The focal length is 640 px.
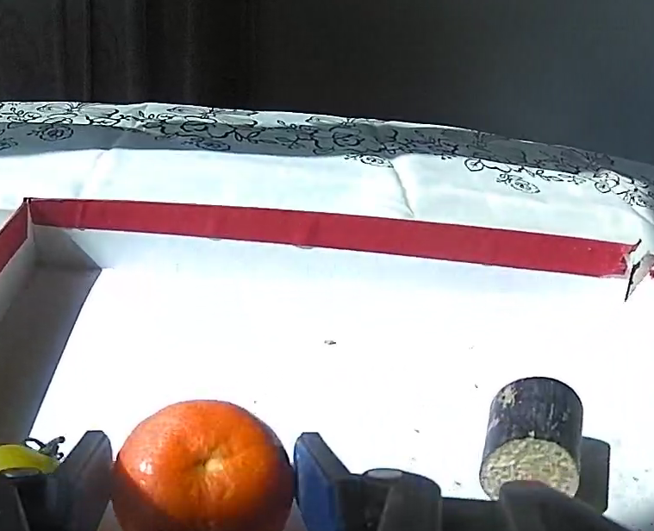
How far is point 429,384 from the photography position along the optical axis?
24.6 centimetres

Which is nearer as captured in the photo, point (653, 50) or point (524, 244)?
point (524, 244)

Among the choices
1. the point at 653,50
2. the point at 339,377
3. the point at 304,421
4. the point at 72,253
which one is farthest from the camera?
the point at 653,50

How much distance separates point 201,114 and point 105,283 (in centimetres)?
28.5

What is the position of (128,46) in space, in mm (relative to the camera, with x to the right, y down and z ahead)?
(-269, -311, 838)

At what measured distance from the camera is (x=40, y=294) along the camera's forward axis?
259mm

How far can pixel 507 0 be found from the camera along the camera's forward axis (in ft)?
3.59

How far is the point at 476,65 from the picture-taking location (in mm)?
1155

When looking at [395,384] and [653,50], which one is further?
[653,50]

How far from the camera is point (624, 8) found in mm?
1061

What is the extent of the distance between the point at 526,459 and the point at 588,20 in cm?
112.7

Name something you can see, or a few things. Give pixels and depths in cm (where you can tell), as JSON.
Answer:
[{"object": "red tray", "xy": [310, 230], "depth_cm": 29.1}, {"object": "yellow fruit", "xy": [0, 465]}]

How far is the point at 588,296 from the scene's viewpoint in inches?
12.20

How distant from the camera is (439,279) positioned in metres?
0.30

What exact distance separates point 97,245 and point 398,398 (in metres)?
0.15

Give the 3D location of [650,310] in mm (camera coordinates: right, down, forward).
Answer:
(168, 21, 301)

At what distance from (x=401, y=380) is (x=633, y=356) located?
0.12m

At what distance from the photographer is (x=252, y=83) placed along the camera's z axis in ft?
4.07
